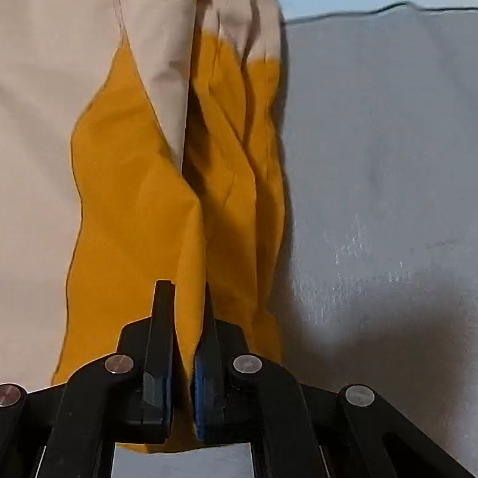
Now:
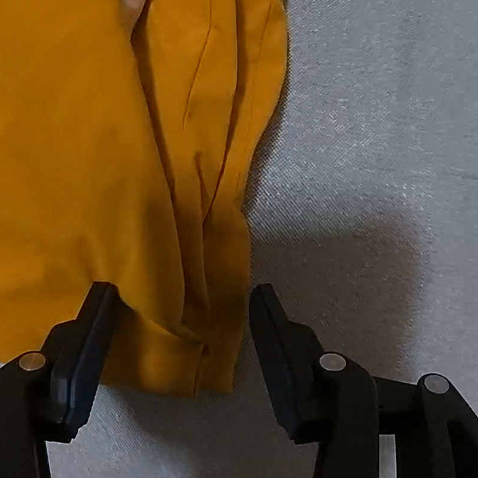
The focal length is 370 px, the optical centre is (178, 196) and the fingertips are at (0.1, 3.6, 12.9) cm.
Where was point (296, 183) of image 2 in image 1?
[306, 284]
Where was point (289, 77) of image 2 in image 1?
[290, 216]
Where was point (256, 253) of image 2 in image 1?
[285, 344]
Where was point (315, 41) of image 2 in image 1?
[305, 183]
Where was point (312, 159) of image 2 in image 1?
[314, 266]
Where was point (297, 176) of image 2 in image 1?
[306, 279]
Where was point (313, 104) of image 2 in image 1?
[309, 229]
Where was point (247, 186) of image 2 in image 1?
[272, 294]
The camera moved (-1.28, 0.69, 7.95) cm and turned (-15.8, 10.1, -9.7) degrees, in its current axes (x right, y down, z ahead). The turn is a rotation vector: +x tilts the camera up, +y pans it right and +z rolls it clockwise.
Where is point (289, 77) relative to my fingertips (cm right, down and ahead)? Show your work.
Same point in image 1: (290, 216)
Lens distortion: large, but it has little effect on this depth
Corrected for the turn = (290, 216) rotated by (15.8, -10.1, 9.7) degrees = (227, 127)
Shift in x = 227 - 289 = -62 px
Pixels from centre = 227 - 178 = 49 px
Depth = (focal length * move right - pixels from centre * move ahead) / shift = (370 * (-1.28) - 49 * 7.95) / (-62) = (-473.6 - 389.55) / (-62) = -863.15 / (-62) = 13.9 cm
Right of the camera ≈ 4.5 cm
Down from the camera ≈ -4.8 cm
From the fingertips = (right, down, depth) - fingertips = (4.5, -4.8, 13.9) - (0.1, 3.6, 12.9) = (4.4, -8.4, 1.0) cm
Between the fingers? no
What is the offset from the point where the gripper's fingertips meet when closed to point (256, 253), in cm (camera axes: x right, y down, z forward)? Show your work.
Same point in image 1: (285, 344)
Lens distortion: too large to triangulate
Depth ≈ 13.5 cm
Right of the camera = (x - centre x) * depth / focal length = (256 - 178) * 13.5 / 370 = 2.8 cm
Down from the camera = (y - centre y) * depth / focal length = (253 - 196) * 13.5 / 370 = 2.1 cm
From the fingertips = (right, down, depth) - fingertips = (2.8, 2.1, 13.5) - (0.1, 3.6, 12.9) = (2.7, -1.5, 0.6) cm
Between the fingers? maybe
